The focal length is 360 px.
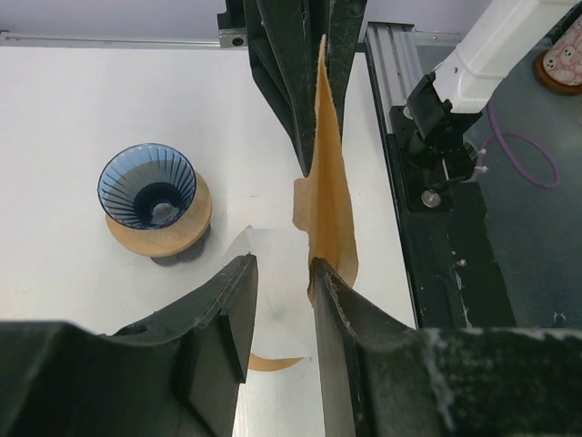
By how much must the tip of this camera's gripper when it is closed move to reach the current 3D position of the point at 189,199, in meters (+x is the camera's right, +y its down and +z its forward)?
(-0.103, -0.039, 0.215)

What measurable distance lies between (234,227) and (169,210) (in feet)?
0.33

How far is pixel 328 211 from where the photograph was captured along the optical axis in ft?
0.40

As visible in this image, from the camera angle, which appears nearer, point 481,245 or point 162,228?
point 162,228

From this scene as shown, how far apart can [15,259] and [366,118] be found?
0.56m

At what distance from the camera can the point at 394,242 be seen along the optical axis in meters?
0.52

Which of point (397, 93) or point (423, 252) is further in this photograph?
point (397, 93)

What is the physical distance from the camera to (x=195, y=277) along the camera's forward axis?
1.558 feet

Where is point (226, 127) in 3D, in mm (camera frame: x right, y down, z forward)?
(-110, -153, 575)

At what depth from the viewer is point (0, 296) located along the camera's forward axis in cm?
44.5

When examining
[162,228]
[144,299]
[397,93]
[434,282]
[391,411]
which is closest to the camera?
[391,411]

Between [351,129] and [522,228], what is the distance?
1.014ft

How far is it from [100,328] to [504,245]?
1.879 ft

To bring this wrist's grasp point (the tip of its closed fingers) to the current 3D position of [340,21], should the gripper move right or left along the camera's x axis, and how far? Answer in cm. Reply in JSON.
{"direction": "right", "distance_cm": 2.4}

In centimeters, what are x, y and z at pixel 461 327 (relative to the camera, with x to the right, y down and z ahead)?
(22.4, 14.1, 47.5)

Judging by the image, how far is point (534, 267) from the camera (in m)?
0.52

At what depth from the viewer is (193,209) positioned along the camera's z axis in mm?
405

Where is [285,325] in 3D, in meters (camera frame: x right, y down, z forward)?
(-0.007, 0.081, 0.278)

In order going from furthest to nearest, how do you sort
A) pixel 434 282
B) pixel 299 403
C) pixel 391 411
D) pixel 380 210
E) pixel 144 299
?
1. pixel 380 210
2. pixel 434 282
3. pixel 144 299
4. pixel 299 403
5. pixel 391 411

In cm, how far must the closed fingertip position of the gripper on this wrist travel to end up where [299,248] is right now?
15.3

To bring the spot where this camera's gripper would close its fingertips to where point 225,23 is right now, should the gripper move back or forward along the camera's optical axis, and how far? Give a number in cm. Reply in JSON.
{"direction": "forward", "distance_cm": 4.4}

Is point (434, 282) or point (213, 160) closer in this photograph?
point (434, 282)

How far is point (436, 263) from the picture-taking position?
50.9cm

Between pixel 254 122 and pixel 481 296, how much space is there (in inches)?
16.99

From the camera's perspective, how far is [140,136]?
555 millimetres

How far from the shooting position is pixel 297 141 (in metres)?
0.18

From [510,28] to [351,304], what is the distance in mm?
382
